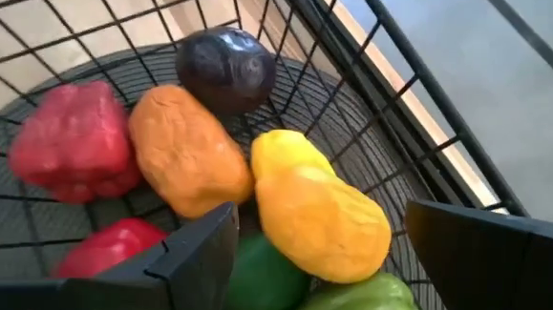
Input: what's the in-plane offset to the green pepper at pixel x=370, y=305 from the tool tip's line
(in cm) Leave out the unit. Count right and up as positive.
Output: [+2.5, -6.1]
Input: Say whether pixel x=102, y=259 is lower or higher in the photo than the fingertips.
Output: lower
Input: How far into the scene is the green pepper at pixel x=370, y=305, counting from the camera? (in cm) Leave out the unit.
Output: 14.7
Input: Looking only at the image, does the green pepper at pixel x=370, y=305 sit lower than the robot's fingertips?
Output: yes
